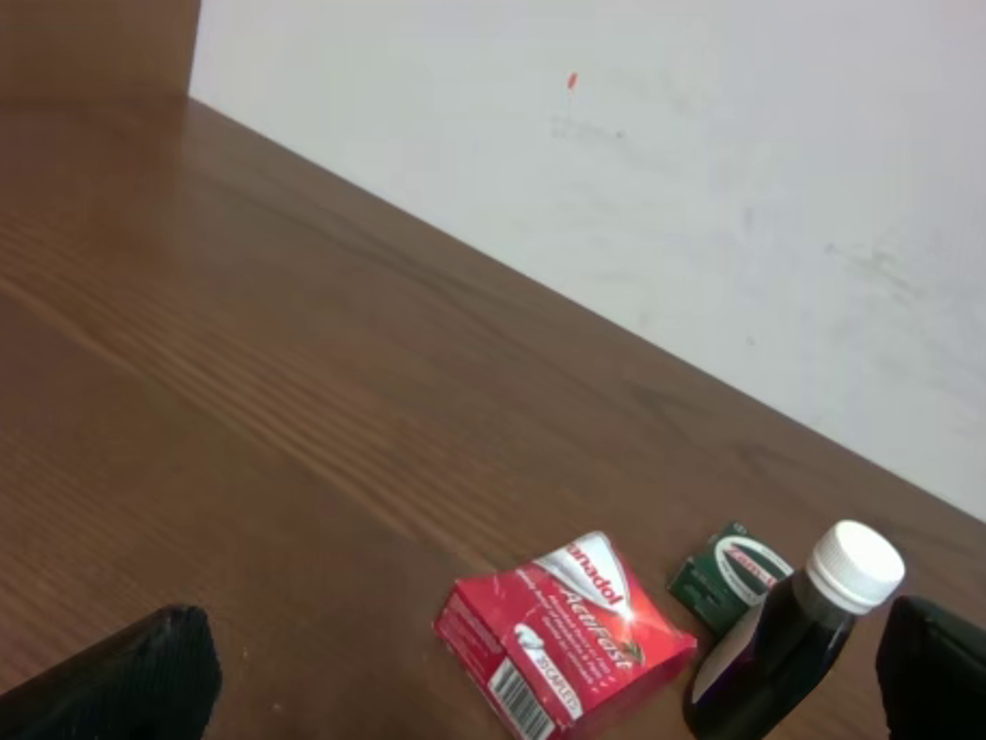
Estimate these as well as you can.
Prompt: If the green packet seen at (x=726, y=579) were slid straight up to the top edge of the photo, would it still be in the left half?
Response: No.

Prompt: Which way, right or left, should you tell someone standing behind the camera and facing the same way to turn so the white cap seen at (x=855, y=568) is straight ahead?
Response: Right.

